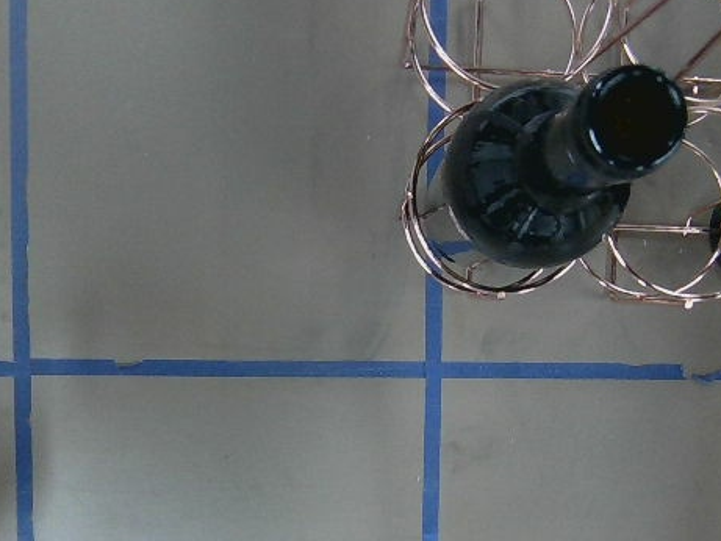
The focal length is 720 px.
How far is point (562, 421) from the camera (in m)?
0.44
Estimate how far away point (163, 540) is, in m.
0.44
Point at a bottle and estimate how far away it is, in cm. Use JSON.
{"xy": [543, 158], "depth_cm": 22.2}
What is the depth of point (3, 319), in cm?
42.7
